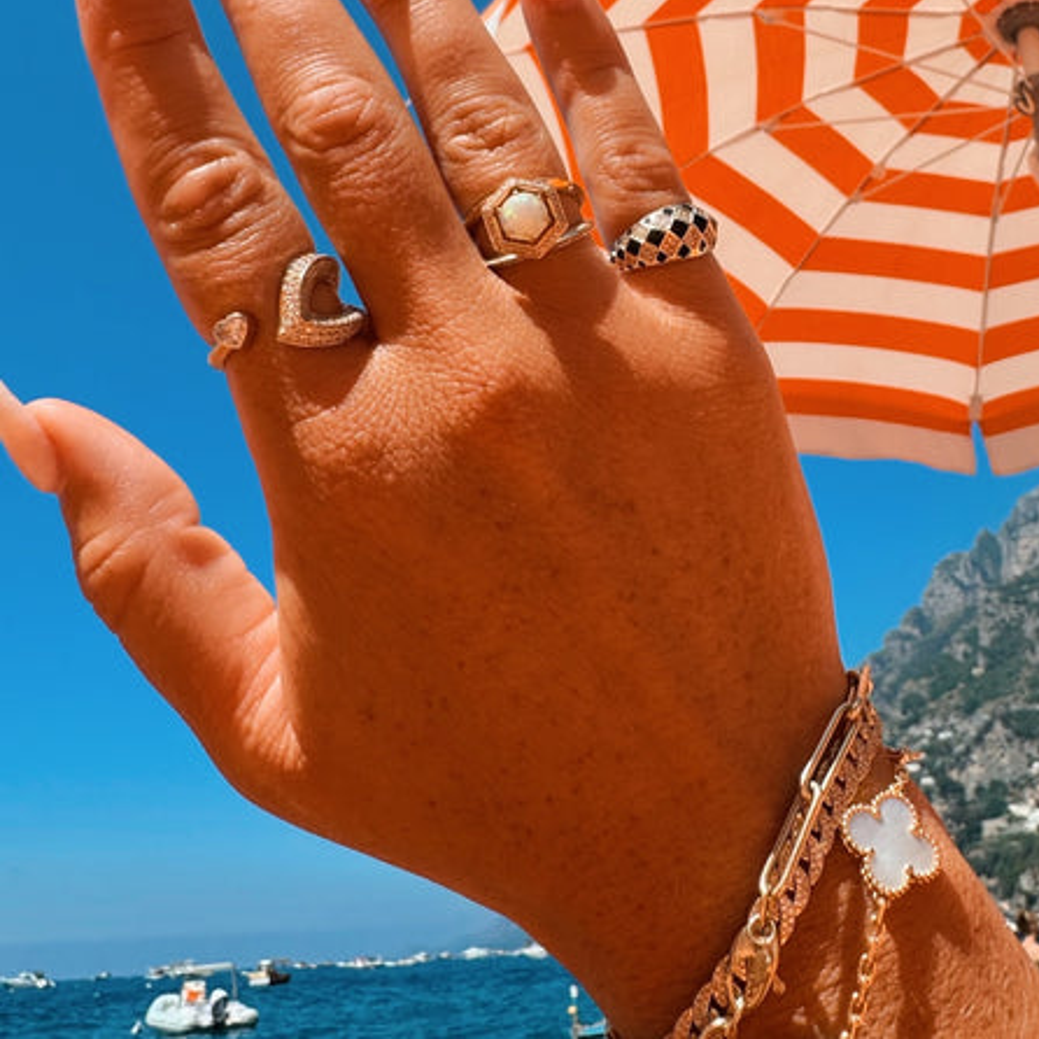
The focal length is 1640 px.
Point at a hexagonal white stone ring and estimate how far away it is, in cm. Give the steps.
Pixel: (527, 220)
Opposite edges: (471, 236), (581, 203)
Size in pixels = √((581 − 471)² + (236 − 203)²) = 115 px
True size ≈ 1.8 cm
Distance = focal length × true size ÷ size in pixels = 1640 × 1.8 ÷ 115 = 25.7 cm
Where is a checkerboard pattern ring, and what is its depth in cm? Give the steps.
Pixel: (665, 238)
Opposite edges: (611, 255), (714, 222)
Size in pixels = √((714 − 611)² + (255 − 222)²) = 108 px
True size ≈ 1.7 cm
Distance = focal length × true size ÷ size in pixels = 1640 × 1.7 ÷ 108 = 25.8 cm
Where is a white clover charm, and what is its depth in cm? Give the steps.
Pixel: (891, 842)
Opposite edges: (872, 802), (907, 886)
Size in pixels = √((907 − 872)² + (886 − 802)²) = 91 px
True size ≈ 1.4 cm
Distance = focal length × true size ÷ size in pixels = 1640 × 1.4 ÷ 91 = 25.2 cm
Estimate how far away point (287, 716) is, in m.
0.26
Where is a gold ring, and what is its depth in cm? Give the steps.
Pixel: (294, 313)
Opposite edges: (210, 350), (336, 297)
Size in pixels = √((336 − 210)² + (350 − 297)²) = 137 px
True size ≈ 2.1 cm
Distance = focal length × true size ÷ size in pixels = 1640 × 2.1 ÷ 137 = 25.1 cm
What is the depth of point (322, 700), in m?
0.25
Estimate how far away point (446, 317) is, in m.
0.25
